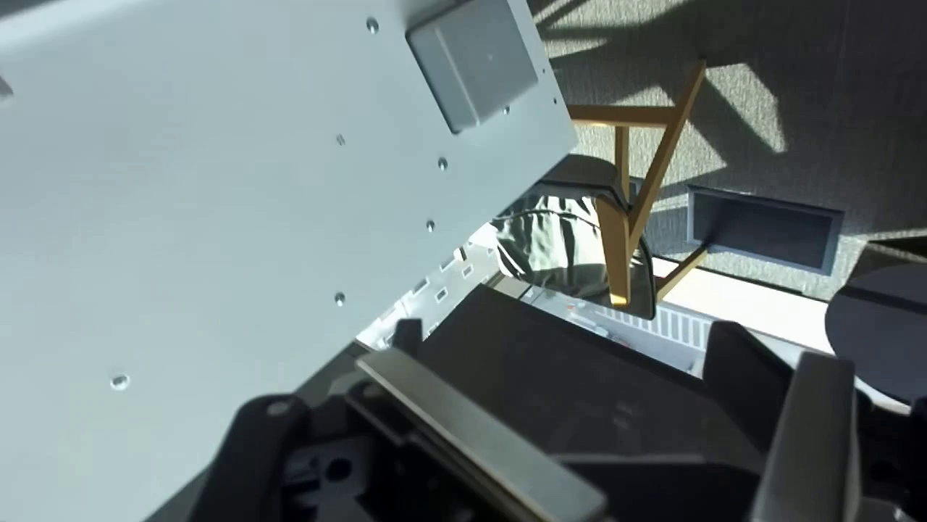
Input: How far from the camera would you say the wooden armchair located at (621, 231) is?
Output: about 1384 mm
